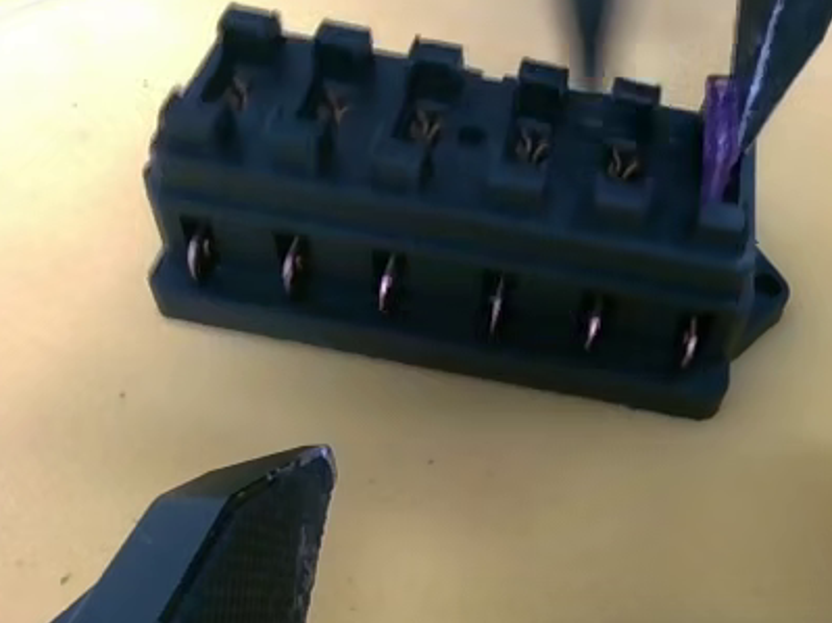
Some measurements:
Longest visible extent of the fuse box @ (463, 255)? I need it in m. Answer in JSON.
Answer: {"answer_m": 0.097}
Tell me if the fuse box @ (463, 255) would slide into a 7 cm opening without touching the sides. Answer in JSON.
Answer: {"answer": true}
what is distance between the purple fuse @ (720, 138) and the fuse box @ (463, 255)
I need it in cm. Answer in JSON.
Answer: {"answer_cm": 3.9}
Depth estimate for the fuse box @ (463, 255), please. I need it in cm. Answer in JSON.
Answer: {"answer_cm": 11.8}
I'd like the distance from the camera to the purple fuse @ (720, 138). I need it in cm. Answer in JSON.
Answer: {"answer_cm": 11.4}
